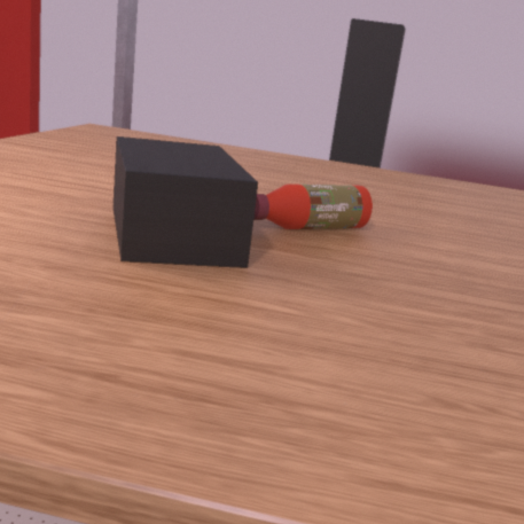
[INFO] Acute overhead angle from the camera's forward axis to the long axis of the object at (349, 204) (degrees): 58
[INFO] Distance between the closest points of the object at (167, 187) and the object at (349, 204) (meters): 0.031
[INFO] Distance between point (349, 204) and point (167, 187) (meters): 0.289
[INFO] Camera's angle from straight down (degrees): 74
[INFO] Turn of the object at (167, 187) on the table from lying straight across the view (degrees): 77
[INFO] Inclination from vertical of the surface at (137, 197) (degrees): 0
